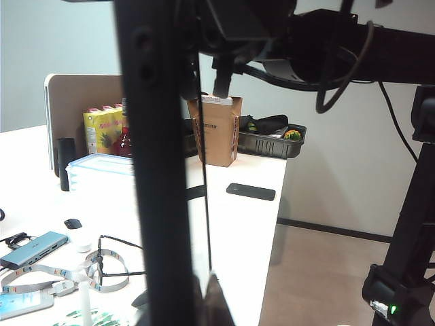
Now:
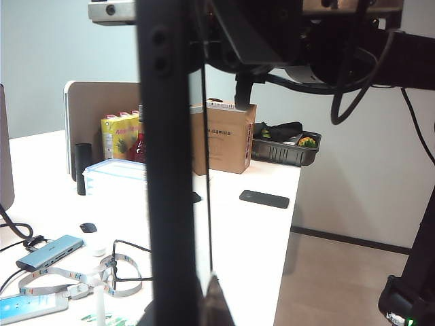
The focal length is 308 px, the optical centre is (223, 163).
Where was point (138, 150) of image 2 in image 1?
[122, 144]
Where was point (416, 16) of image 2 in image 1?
[398, 9]
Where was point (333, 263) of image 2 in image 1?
[318, 253]
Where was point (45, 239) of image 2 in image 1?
[28, 236]
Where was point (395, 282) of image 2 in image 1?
[378, 271]
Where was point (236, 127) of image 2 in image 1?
[222, 120]
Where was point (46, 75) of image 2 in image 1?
[26, 68]
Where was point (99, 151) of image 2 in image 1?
[82, 146]
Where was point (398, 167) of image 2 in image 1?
[381, 158]
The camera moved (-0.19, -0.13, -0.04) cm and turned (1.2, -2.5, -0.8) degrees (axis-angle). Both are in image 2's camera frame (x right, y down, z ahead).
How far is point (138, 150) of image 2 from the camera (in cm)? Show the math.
Same point in image 1: (122, 144)
Lens distortion: small
With the camera's turn undone = (122, 144) rotated by (-1.2, 2.5, 0.8) degrees = (137, 149)
Parallax in x = 137 − 138 = -1 px, too small to triangulate
Depth ≈ 105.5 cm
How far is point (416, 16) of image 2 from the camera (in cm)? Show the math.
Same point in image 1: (398, 9)
Lens distortion: small
With the camera's turn undone = (398, 9) rotated by (-1.2, 2.5, 0.8) degrees = (416, 16)
Parallax in x = 416 − 416 = 0 px, too small to triangulate
Depth ≈ 174.5 cm
